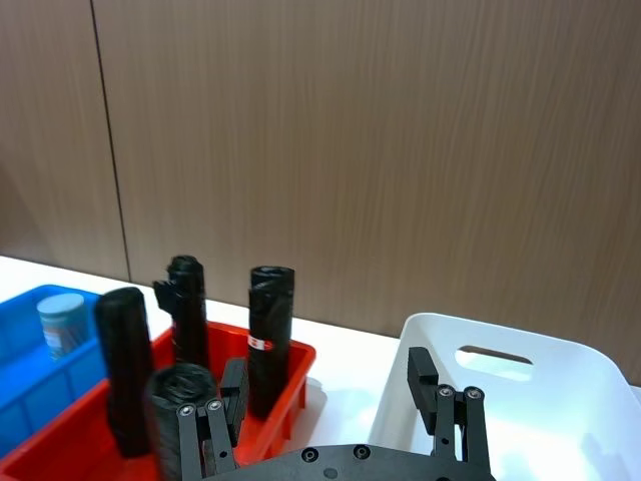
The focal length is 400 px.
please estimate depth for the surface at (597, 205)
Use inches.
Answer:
18.3 inches
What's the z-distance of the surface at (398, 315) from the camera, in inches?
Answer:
23.2 inches
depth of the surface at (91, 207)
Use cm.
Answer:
69.2 centimeters
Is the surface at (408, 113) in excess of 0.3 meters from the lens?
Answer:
yes
